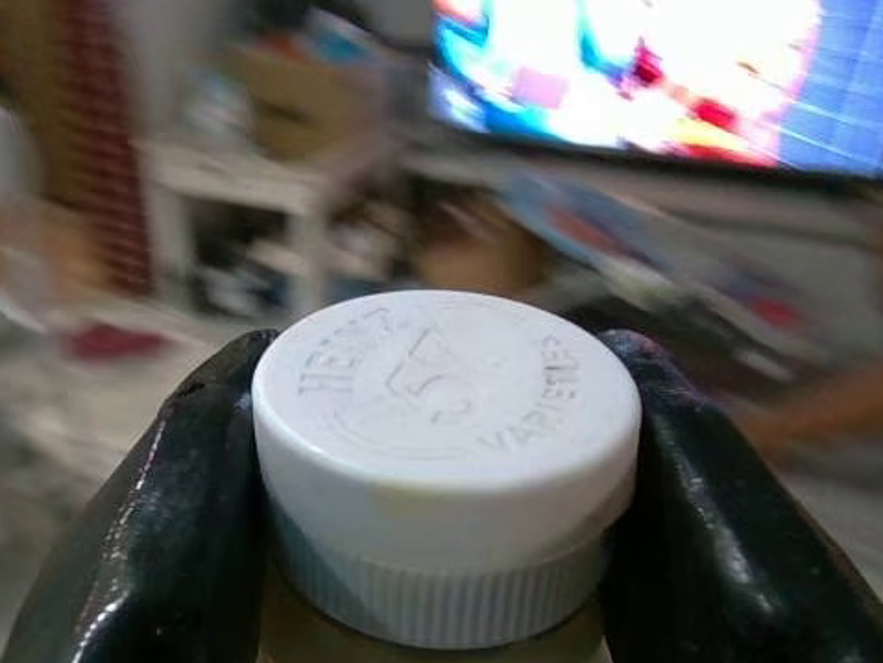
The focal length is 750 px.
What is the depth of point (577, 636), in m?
0.073
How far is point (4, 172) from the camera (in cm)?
87.4
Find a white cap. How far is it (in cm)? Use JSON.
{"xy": [447, 436], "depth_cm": 6.4}
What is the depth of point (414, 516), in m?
0.060
